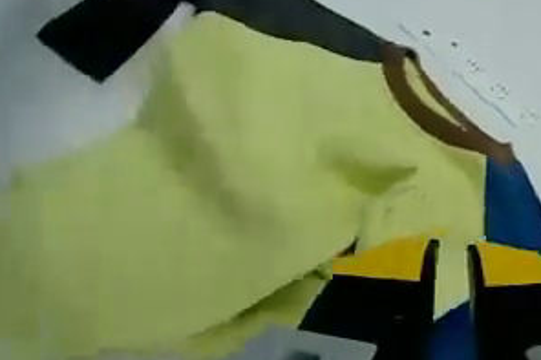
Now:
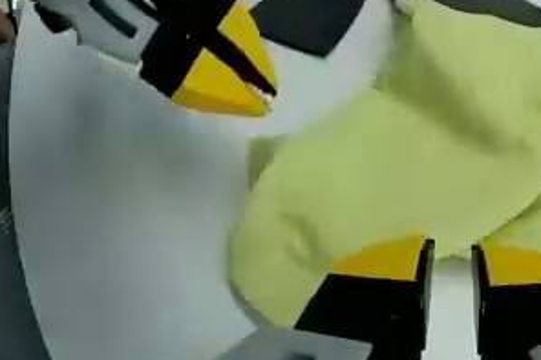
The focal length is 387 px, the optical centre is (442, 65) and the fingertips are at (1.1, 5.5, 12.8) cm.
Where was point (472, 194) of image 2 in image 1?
[205, 275]
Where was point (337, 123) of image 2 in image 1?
[83, 161]
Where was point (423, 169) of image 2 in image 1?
[155, 230]
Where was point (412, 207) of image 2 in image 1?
[137, 276]
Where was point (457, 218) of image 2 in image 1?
[179, 304]
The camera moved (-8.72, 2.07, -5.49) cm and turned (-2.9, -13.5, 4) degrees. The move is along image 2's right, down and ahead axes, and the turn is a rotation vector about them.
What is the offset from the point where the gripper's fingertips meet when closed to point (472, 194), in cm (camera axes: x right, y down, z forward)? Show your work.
Same point in image 1: (205, 275)
Lens distortion: too large to triangulate
Depth by eye ≈ 20.5 cm
Right of the camera ≈ 1.6 cm
Down from the camera ≈ 7.2 cm
Offset = (right, down, depth) - fingertips = (1.6, 7.2, 20.5) - (1.1, 5.5, 12.8) = (0.5, 1.7, 7.7) cm
Between the fingers? no
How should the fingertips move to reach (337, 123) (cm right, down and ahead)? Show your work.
Same point in image 1: (83, 161)
Lens distortion: too large to triangulate
Depth by eye ≈ 23.3 cm
Right of the camera ≈ -6.6 cm
Down from the camera ≈ 3.6 cm
Offset = (right, down, depth) - fingertips = (-6.6, 3.6, 23.3) - (1.1, 5.5, 12.8) = (-7.7, -1.9, 10.5) cm
Between the fingers? no
